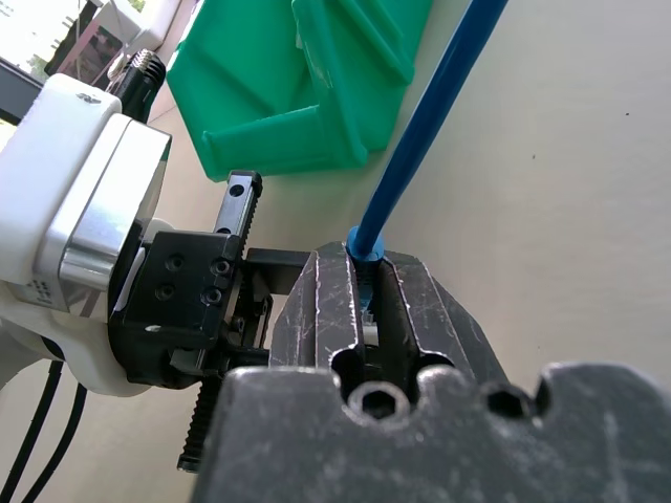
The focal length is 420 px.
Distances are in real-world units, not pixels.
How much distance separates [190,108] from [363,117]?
10.2 cm

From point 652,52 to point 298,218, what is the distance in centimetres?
15.6

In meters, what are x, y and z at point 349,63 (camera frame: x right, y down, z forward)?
(0.009, -0.081, 0.179)

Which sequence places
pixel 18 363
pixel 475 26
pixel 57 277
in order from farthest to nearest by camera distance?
pixel 18 363, pixel 57 277, pixel 475 26

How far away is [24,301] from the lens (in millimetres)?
102

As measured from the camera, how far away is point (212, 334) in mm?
117

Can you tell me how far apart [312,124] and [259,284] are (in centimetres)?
7.2

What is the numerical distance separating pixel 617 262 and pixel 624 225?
0.012 meters

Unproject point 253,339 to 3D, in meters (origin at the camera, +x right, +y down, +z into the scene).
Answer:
(-0.028, 0.032, 0.152)

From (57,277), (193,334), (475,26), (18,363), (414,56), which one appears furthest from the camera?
(414,56)

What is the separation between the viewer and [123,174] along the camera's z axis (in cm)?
9.0

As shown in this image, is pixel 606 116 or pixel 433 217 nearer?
pixel 606 116

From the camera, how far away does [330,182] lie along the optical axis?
0.218 m

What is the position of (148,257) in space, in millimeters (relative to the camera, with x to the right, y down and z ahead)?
(-55, 2, 127)

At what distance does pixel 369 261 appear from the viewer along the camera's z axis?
0.091 m

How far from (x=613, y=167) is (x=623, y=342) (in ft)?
0.183

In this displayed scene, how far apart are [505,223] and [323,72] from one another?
0.299 ft

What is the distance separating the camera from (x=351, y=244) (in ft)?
0.305

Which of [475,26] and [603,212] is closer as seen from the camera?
[475,26]

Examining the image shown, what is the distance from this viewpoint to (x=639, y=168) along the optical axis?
0.125m

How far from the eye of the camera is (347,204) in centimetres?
20.4

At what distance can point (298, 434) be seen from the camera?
43mm

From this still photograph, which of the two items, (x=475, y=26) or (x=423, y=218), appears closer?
(x=475, y=26)
